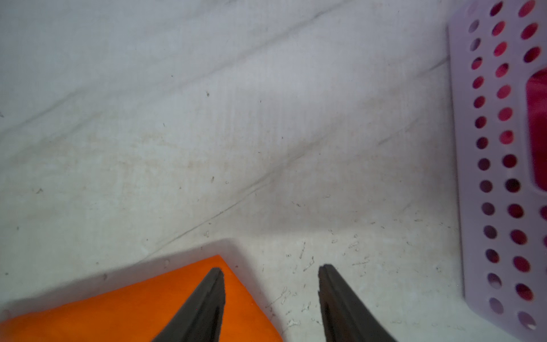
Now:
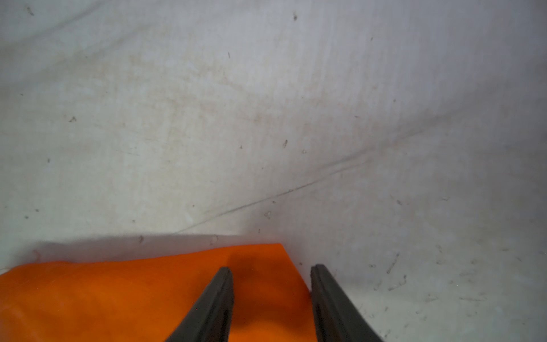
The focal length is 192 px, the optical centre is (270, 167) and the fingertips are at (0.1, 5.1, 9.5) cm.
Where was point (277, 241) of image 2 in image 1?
[216, 253]
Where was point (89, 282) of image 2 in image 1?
[60, 321]
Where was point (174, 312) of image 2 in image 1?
[135, 328]
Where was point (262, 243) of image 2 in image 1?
[205, 258]
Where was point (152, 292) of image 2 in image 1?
[114, 316]
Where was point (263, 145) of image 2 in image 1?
[197, 183]
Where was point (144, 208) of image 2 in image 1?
[106, 250]
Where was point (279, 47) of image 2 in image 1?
[199, 114]
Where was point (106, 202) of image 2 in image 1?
[72, 252]
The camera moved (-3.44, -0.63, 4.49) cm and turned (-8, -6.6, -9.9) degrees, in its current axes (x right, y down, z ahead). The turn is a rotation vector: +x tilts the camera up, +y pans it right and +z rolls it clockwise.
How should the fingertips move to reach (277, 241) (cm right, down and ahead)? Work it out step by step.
Match in image 1: (216, 253)
Lens distortion: small
Without the rotation = (216, 253) rotated by (8, 6.6, 9.9) degrees = (230, 213)
Shift in x = 230 - 277 = -47 px
Pixels from centre = 230 - 270 = -40 px
Depth = (focal length · move right - pixels from centre · move ahead) / shift = (192 · (-3.44) - (-40) · 4.49) / (-47) = (-660.48 - (-179.6)) / (-47) = -480.88 / (-47) = 10.2 cm
Right of the camera ≈ 0.4 cm
Down from the camera ≈ 3.7 cm
From the fingertips = (right, down, depth) - fingertips = (0.4, 3.7, 10.2) - (0.1, 5.1, 9.5) = (0.3, -1.4, 0.7) cm
If I closed now, would that point be between the fingertips? maybe
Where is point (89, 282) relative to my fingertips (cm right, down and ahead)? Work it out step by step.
Match in image 1: (60, 321)
Lens distortion: small, but non-square pixels can throw off triangulation
Estimated depth ≈ 9.7 cm
Right of the camera ≈ -9.2 cm
Down from the camera ≈ 5.5 cm
From the fingertips = (right, down, depth) - fingertips = (-9.2, 5.5, 9.7) - (0.1, 5.1, 9.5) = (-9.3, 0.4, 0.2) cm
If I closed now, would that point be between the fingertips? no
